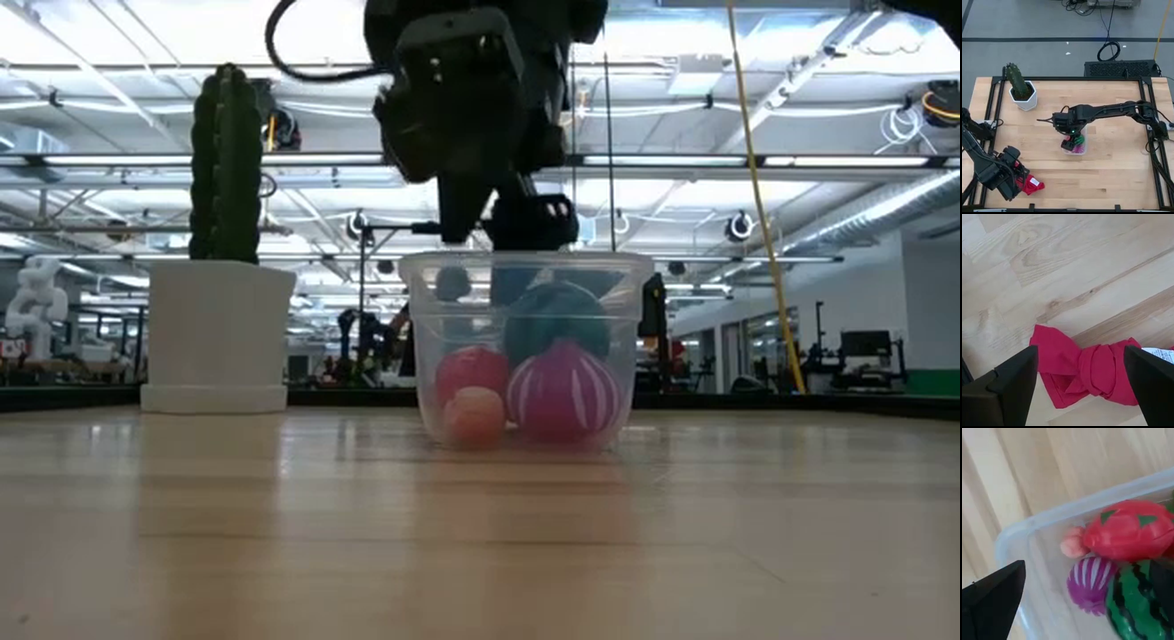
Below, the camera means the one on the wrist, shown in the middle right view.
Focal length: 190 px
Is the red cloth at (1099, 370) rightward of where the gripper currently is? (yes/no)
yes
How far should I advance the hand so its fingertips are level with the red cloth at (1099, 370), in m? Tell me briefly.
0.094 meters more.
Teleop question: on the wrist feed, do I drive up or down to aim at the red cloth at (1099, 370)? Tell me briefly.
Down in the wrist-cam view.
